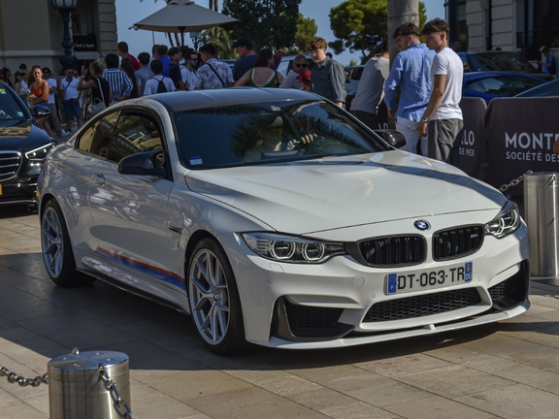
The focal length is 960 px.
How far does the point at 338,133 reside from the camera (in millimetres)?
6847

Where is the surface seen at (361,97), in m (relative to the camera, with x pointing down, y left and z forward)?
(-1.36, -0.99, 11.59)

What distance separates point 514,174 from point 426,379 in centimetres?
699

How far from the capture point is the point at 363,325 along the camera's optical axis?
5163 millimetres

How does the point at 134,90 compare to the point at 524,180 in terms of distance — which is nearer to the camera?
the point at 524,180

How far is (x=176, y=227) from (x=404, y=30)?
4.98 m

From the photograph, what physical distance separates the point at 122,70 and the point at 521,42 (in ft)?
85.0

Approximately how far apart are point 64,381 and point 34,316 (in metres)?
3.50

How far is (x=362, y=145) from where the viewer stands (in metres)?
6.85

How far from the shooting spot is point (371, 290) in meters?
5.10

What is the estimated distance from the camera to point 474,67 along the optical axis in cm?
2173

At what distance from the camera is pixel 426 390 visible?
476 cm

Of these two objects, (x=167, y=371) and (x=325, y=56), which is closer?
(x=167, y=371)

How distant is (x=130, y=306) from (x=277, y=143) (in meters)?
1.70

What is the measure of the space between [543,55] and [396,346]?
27837 millimetres

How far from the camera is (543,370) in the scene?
5.03 m

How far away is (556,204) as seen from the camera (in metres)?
7.38

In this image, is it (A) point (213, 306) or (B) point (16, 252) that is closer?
(A) point (213, 306)

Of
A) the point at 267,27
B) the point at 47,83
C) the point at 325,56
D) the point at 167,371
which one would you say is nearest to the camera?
the point at 167,371

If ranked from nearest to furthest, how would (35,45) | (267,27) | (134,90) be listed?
(134,90) → (35,45) → (267,27)

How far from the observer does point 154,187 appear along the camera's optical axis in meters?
6.27

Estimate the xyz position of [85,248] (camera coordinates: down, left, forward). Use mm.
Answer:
(300, 1476, 7327)

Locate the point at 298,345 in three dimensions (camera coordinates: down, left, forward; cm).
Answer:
(73, -10, 512)
